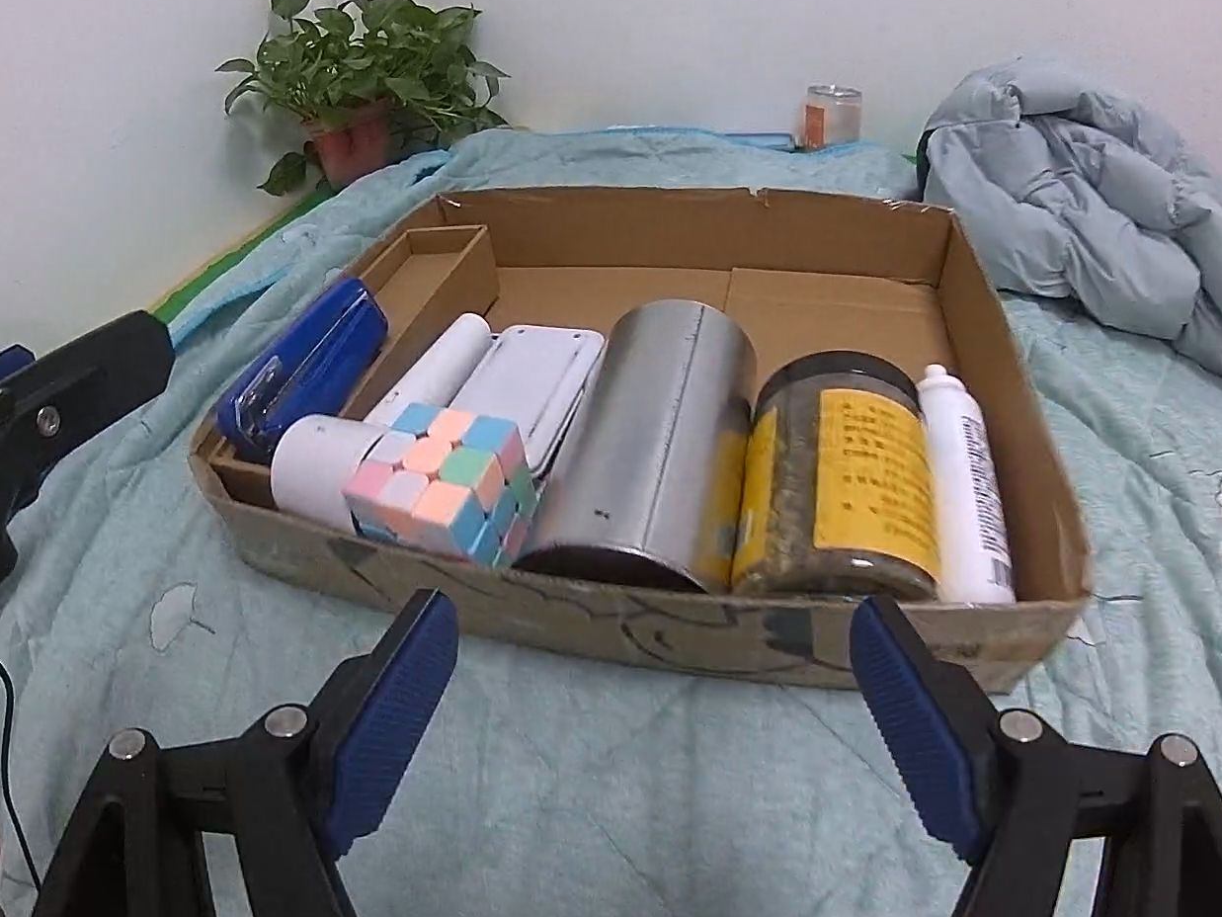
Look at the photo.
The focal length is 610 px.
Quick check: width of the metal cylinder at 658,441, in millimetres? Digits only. 76
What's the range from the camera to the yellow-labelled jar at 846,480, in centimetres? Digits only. 21.9
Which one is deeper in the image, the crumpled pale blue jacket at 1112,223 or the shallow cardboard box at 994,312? crumpled pale blue jacket
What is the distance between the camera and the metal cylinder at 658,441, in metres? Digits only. 0.243
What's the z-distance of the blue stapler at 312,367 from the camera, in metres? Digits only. 0.302
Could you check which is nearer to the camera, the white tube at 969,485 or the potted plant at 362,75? white tube
